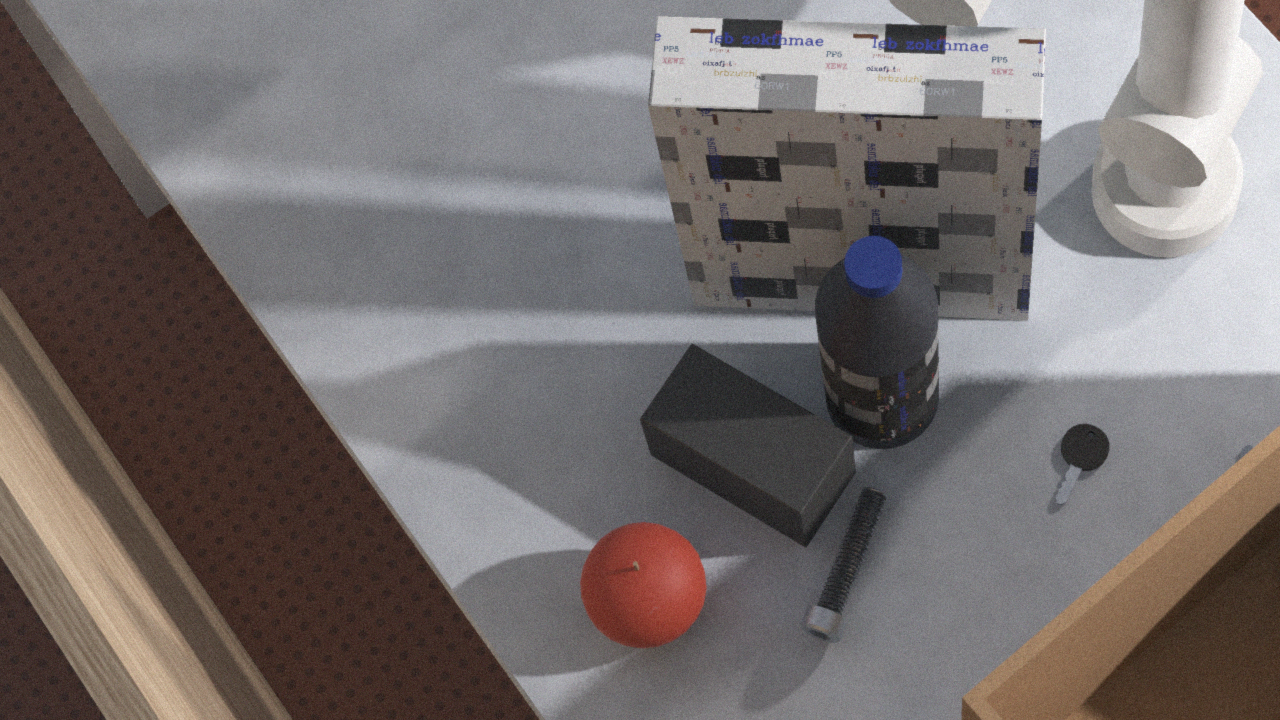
Q1. Need depth of the bolt at column 844, row 570 from the camera. A rough figure will do.
A1. Approximately 1.6 metres.

Q2. Need depth of the key at column 1081, row 455 from the camera. A rough figure will do.
A2. Approximately 1.6 metres.

Q3. Need depth of the box at column 850, row 155 from the camera. A rough figure will do.
A3. Approximately 1.4 metres.

Q4. Need depth of point column 676, row 447 from the camera. A rough figure will do.
A4. Approximately 1.6 metres.

Q5. Need depth of the bottle at column 879, row 344 from the camera. A rough figure will do.
A5. Approximately 1.5 metres.

Q6. Need depth of point column 827, row 78 from the camera. A rough figure will do.
A6. Approximately 1.4 metres.

